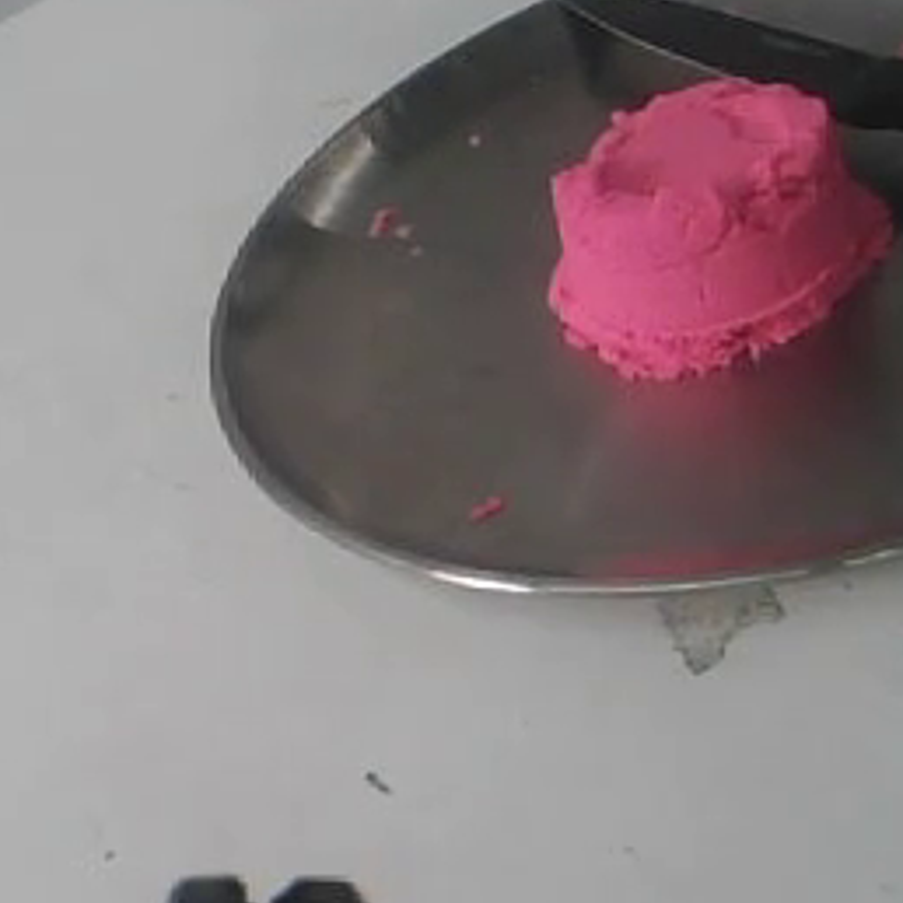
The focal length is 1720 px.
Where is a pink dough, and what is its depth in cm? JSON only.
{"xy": [719, 222], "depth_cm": 36.3}
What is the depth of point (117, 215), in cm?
56.1
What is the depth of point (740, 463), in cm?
35.9
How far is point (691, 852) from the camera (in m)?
0.30
